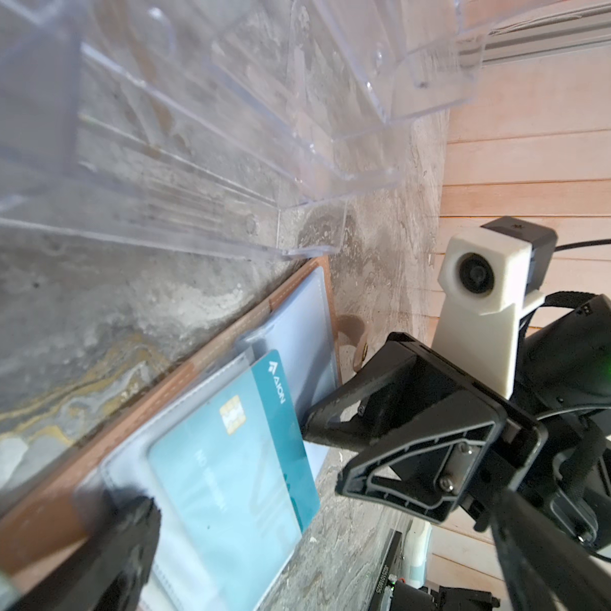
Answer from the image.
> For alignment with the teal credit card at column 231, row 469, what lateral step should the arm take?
33 millimetres left.
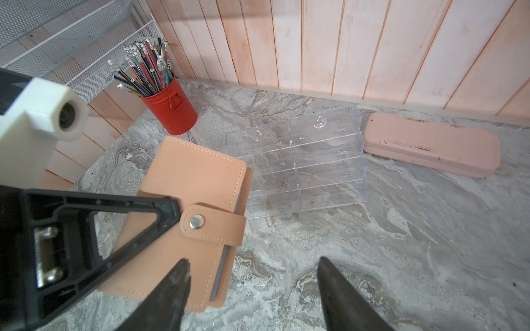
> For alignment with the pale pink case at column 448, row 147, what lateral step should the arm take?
287 millimetres right.
